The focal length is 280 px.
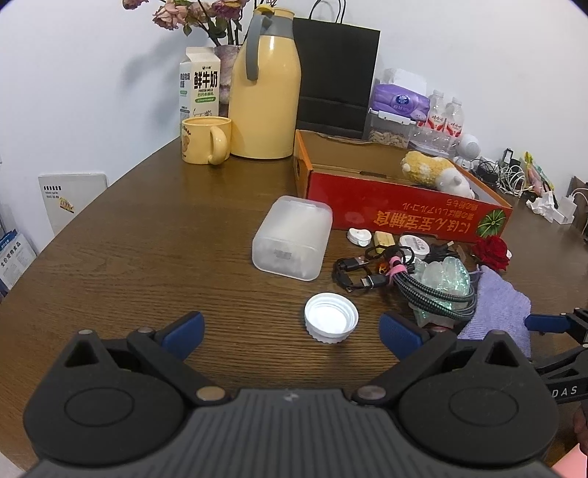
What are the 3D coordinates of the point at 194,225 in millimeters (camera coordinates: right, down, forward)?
(-114, -24, 307)

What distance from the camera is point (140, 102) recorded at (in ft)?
2.156

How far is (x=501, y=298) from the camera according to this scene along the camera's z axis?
9.12 inches

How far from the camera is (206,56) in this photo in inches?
18.69

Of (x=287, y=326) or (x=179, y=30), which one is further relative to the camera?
(x=179, y=30)

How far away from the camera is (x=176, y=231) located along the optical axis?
0.293 metres

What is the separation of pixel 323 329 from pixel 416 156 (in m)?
0.361

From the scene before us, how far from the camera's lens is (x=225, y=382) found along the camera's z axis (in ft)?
0.533

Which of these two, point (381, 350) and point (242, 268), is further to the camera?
point (242, 268)

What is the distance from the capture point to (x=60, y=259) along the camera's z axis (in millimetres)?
226

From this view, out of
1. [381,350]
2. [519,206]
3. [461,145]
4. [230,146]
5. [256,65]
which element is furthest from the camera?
[461,145]

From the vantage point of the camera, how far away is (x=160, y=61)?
591mm

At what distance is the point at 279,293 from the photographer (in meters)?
0.236

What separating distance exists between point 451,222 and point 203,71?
0.551 meters

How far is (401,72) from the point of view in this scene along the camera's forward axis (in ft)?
1.849

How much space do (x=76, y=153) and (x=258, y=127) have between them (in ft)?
2.563

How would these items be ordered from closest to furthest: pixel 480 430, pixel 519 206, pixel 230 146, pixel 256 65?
1. pixel 480 430
2. pixel 256 65
3. pixel 230 146
4. pixel 519 206

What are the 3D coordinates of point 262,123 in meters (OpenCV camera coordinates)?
(-0.057, -0.229, 0.474)

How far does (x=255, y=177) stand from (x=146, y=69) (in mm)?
573

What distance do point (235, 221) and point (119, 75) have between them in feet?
2.414

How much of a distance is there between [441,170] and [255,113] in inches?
13.59

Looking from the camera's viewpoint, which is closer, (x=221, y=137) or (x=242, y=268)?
(x=242, y=268)

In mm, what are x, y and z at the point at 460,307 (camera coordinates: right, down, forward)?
(141, 51, 195)
